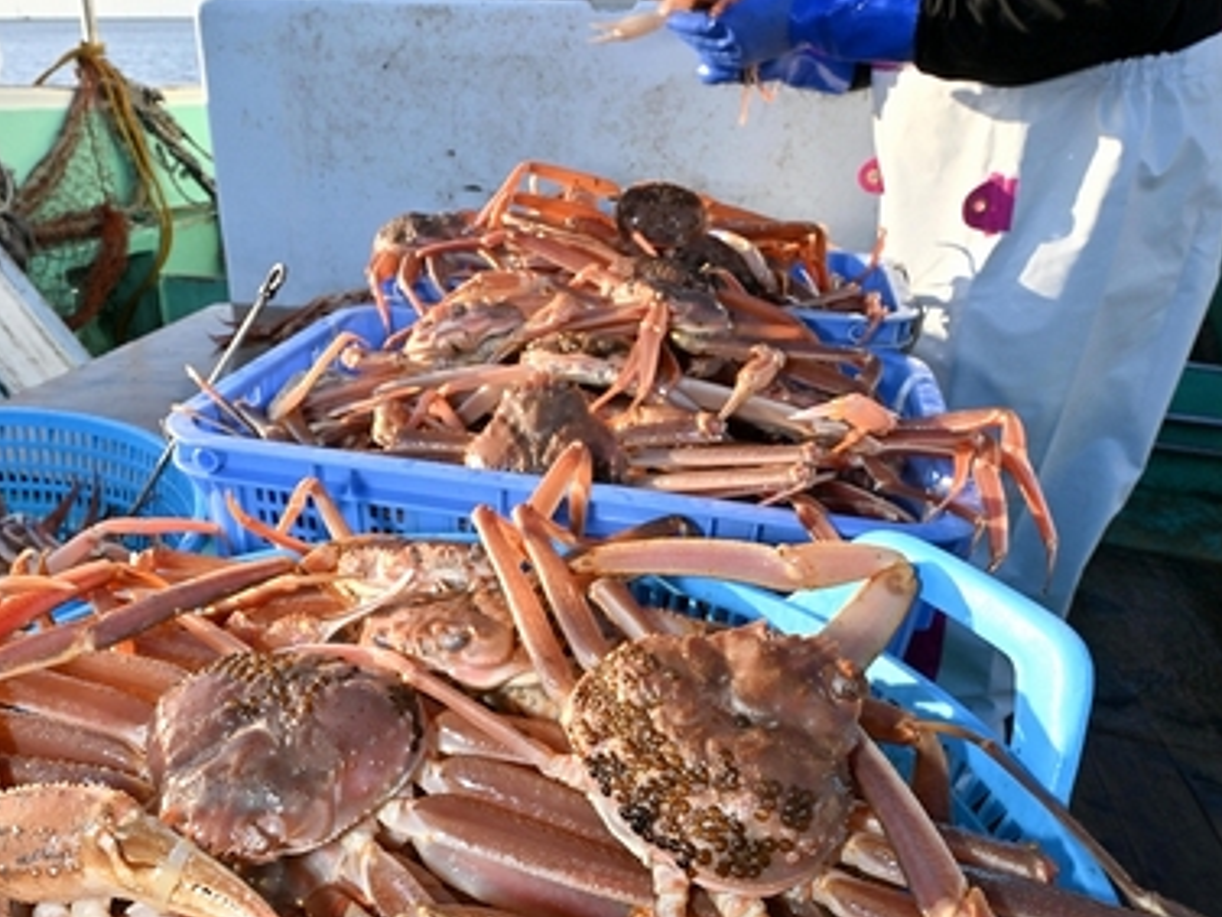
Q: 750 mm — is the blue plastic crate near (466,489) closer than that to the camera?
A: no
Q: Distance of the blue rubber glove near (820,11) relative to the blue plastic crate near (466,489)?
A: 727 mm
Q: what is distance between the spot at pixel (784,752) and the spot at pixel (242,769)
A: 302 mm
Q: depth from camera for the blue rubber glove near (820,11)
A: 1440 mm
Q: For this image, determine the depth of the spot at pixel (1197,538).
A: 2171 mm
Q: How far from the camera would you say the spot at pixel (671,447) is?
A: 1148 mm
Q: Work out how far the spot at pixel (784,752) is from the camera's viewpoint.
A: 723 mm
